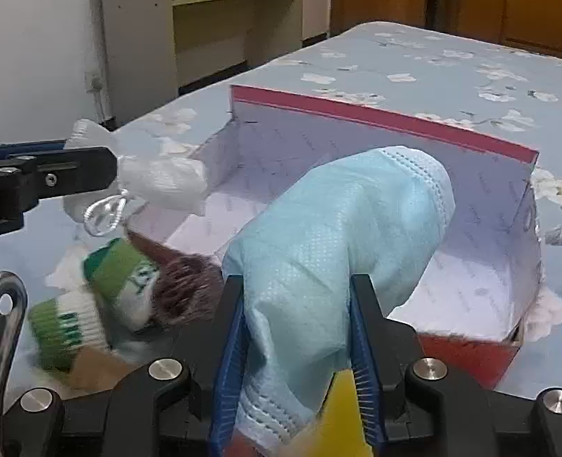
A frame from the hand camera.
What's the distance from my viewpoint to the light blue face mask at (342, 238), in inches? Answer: 4.9 inches
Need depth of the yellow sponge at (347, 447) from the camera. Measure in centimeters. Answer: 19.0 centimeters
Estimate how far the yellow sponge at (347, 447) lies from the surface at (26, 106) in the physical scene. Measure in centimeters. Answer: 155.2 centimeters
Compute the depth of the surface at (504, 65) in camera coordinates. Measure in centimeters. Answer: 91.1 centimeters
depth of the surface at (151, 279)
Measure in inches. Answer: 11.0 inches
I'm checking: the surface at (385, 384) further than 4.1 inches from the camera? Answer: No
